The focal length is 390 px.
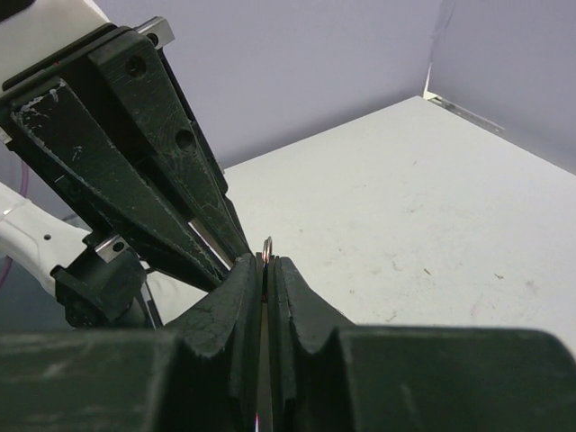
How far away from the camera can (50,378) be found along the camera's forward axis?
1.17 inches

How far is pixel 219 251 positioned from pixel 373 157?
640 mm

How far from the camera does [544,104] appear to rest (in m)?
0.72

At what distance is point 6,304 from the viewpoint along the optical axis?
0.55m

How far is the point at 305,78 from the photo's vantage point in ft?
2.49

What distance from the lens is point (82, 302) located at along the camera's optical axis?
1.257ft

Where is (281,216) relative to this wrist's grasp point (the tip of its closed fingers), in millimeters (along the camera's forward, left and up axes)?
(501, 3, 17)

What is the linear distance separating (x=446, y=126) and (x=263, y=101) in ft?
1.27

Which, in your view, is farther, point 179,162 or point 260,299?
point 179,162

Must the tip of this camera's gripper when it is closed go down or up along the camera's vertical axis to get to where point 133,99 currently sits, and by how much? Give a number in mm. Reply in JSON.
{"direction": "up", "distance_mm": 61}

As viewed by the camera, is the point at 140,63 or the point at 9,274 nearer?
the point at 140,63

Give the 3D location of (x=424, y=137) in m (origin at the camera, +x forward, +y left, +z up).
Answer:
(0.798, -0.274, 0.159)

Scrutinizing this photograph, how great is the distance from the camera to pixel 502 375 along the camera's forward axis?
0.03m

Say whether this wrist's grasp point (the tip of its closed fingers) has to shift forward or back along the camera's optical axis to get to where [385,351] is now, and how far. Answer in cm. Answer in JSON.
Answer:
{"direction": "back", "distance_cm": 11.6}

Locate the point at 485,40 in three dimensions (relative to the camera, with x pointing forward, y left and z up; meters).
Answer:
(0.771, -0.385, 0.342)

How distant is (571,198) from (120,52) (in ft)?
2.36

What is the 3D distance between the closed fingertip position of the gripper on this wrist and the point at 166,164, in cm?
5.5

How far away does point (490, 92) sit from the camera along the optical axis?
81.0cm

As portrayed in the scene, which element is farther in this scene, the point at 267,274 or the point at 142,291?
the point at 142,291

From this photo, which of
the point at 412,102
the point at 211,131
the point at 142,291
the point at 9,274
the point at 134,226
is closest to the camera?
the point at 134,226

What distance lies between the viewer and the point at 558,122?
0.71m

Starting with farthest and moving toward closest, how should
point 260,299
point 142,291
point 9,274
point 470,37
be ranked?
point 470,37, point 9,274, point 142,291, point 260,299

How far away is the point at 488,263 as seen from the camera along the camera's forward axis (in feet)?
1.81

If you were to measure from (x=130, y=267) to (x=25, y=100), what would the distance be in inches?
12.37

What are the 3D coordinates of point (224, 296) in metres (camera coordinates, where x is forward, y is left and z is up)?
(0.098, 0.016, -0.020)

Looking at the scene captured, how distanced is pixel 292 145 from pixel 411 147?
23.5 centimetres
